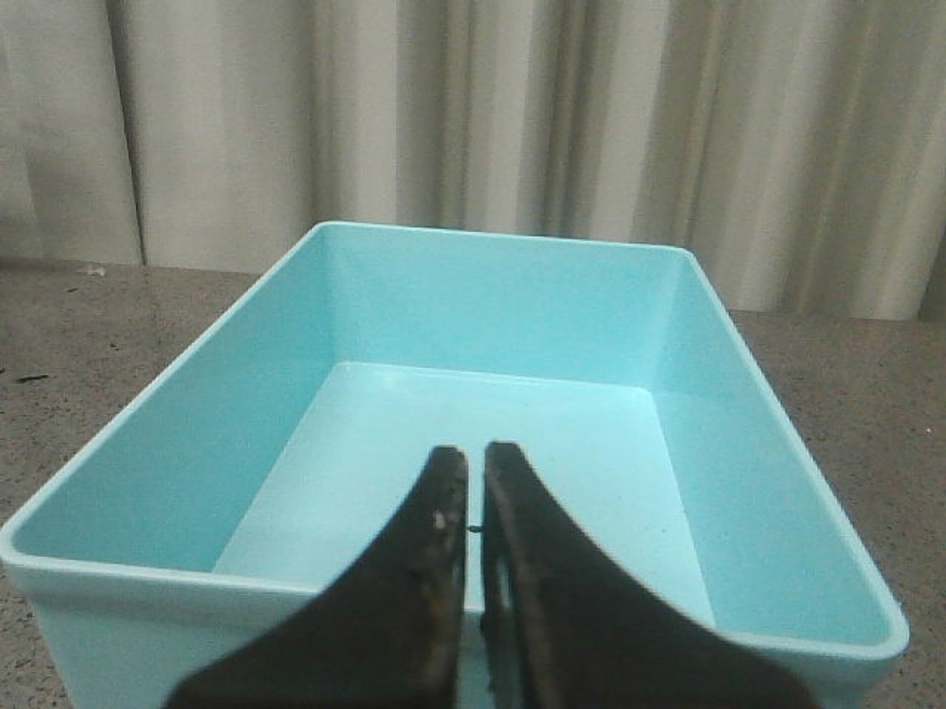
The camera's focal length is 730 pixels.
remaining fingertip advance to the light turquoise-blue rectangular box located at 389,343, in centimetres? Just the number. 35.6
Which way is the light turquoise-blue rectangular box located at 389,343 from the fingertips, left or right, and how far, in centimetres? Just the number. Count left as positive. 5.2
